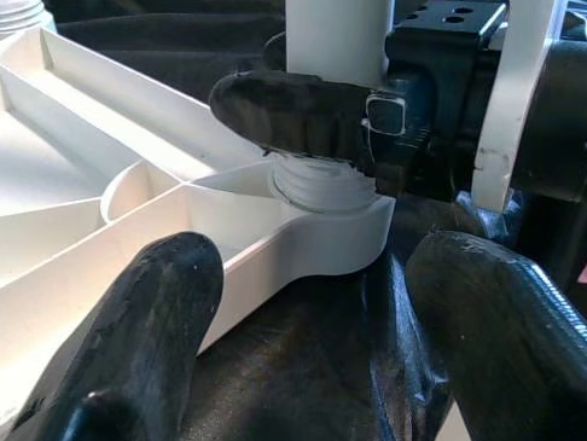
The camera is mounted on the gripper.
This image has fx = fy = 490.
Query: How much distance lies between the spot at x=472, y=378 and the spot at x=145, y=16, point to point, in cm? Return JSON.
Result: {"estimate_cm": 40.4}
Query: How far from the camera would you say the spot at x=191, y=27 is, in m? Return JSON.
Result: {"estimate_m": 0.381}
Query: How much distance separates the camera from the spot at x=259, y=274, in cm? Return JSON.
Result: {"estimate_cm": 17.4}
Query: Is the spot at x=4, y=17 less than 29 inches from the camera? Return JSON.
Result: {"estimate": true}
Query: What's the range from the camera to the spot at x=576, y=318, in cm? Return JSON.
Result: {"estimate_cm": 6.6}
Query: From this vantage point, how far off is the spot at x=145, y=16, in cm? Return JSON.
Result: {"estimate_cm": 40.1}
